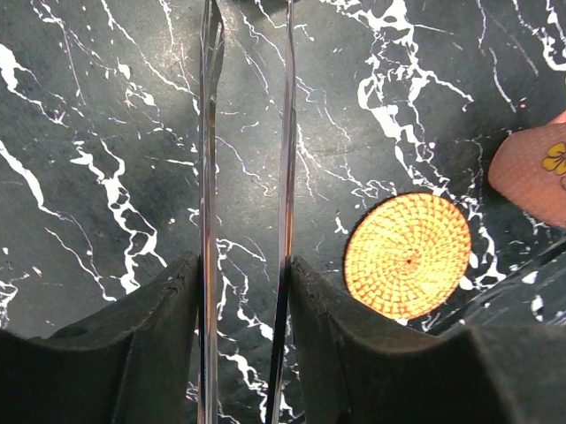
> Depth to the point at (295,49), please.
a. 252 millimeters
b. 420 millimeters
a
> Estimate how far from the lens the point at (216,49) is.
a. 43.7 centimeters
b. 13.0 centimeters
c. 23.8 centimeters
c
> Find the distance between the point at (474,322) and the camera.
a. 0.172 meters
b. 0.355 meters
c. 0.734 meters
b
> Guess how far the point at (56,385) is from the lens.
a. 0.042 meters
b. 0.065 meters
a
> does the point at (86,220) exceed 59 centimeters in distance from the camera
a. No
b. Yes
a
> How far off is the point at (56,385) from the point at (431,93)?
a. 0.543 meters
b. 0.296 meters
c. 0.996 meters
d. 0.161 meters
b
